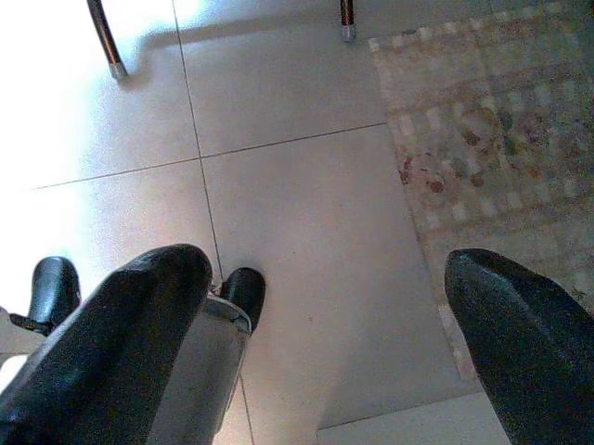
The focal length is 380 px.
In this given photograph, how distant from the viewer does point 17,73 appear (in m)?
0.665

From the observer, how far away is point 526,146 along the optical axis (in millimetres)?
689

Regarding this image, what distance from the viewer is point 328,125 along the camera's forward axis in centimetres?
67.6

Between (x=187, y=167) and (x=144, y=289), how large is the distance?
61.4cm

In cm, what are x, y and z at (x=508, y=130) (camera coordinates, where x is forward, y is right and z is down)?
(69.1, 39.3, -16.5)

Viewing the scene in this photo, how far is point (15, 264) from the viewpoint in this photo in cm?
62.9

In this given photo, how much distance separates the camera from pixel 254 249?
647 mm

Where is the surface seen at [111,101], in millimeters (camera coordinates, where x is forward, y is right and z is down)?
(663, -328, -209)

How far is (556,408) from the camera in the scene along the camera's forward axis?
0.205 ft

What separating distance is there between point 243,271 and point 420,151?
1.256ft

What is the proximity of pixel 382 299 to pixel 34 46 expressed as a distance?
0.766 metres

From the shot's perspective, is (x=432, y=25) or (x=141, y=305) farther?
(x=432, y=25)

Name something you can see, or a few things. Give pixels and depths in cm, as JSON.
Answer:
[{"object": "patterned rug", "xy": [483, 129], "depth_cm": 68.9}]

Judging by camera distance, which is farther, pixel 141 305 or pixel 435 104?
pixel 435 104

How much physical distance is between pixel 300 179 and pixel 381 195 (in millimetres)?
149

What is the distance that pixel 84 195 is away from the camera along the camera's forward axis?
2.114ft

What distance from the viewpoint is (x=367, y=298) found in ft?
2.129

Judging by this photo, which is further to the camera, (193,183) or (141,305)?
(193,183)
